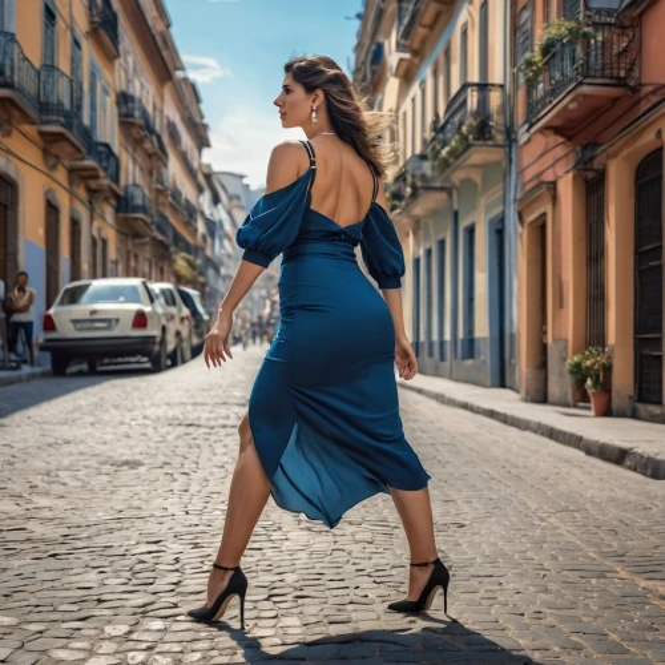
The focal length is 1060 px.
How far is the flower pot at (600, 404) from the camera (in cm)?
1200.0
